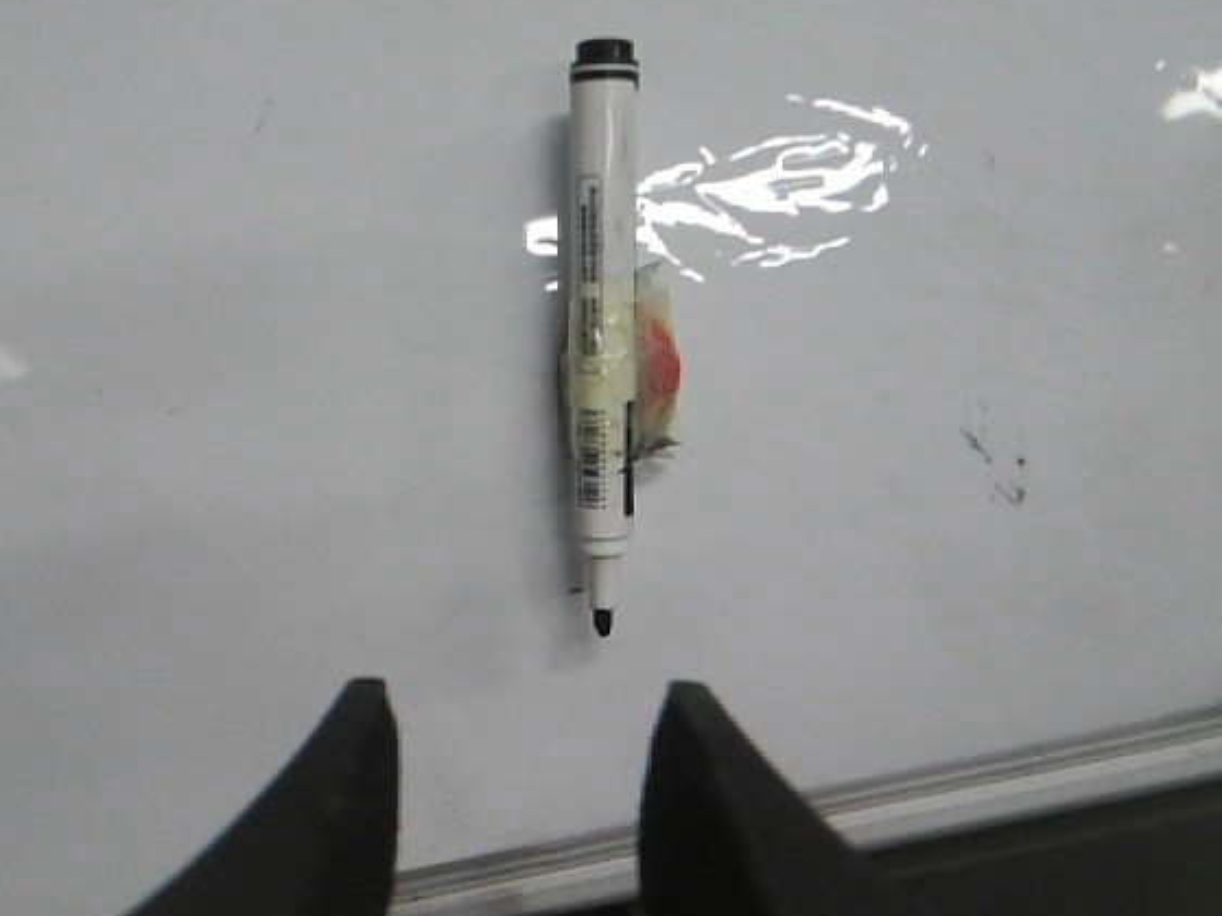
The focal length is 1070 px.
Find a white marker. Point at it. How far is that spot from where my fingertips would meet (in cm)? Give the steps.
Where the fingertips would meet: pixel (520, 757), depth ≈ 11.6 cm
White marker: pixel (602, 379), depth ≈ 24.7 cm
Ahead = object depth - fingertip depth = 24.7 - 11.6 = 13.1 cm
Right of the fingertips ≈ 1.8 cm
Down from the fingertips ≈ -4.9 cm
Straight-line distance = √(ahead² + right² + down²) = √(13.1² + 1.8² + (-4.9)²) = 14.1 cm
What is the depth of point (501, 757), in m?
0.29
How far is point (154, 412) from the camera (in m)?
0.27
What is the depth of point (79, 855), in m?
0.29
